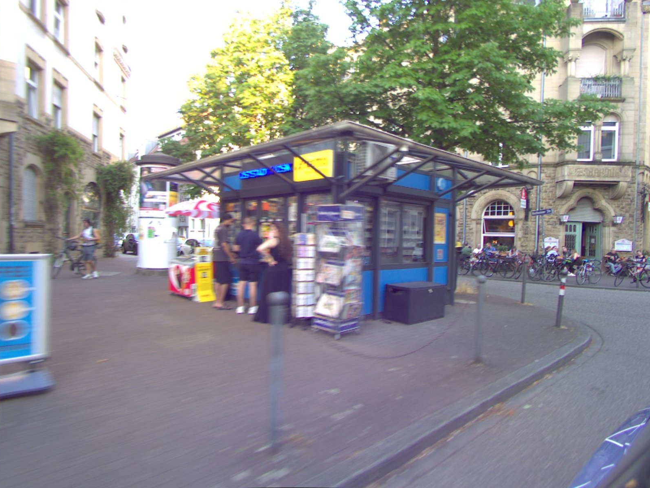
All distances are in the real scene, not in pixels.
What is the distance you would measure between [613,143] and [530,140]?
14290 mm

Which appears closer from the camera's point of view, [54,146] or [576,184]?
[54,146]

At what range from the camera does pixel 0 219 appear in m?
12.3

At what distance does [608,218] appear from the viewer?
21.3m

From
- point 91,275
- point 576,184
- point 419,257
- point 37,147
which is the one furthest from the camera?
point 576,184

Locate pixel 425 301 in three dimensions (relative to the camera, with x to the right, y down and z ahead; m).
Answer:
(1.67, 0.94, 6.92)

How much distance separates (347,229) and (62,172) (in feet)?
49.7

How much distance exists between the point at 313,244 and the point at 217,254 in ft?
7.54

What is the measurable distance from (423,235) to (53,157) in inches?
596

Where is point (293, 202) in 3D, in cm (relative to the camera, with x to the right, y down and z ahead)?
(-58, -71, 718)

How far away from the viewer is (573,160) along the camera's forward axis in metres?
20.3

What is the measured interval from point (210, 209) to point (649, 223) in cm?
2467

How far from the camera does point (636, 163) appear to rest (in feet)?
67.8

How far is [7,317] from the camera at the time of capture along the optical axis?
19.9ft

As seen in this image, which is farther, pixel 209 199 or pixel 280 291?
pixel 209 199

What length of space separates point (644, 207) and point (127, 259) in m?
26.4

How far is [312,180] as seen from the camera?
652 centimetres

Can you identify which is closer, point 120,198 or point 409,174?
point 409,174

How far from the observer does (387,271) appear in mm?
7229

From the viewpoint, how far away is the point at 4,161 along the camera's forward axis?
12.4 m

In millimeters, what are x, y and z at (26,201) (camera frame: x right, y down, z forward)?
(-11104, -1515, 14196)

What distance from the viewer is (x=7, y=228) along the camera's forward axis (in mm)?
12600

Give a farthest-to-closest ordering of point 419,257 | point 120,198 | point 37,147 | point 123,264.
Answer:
point 120,198, point 123,264, point 37,147, point 419,257
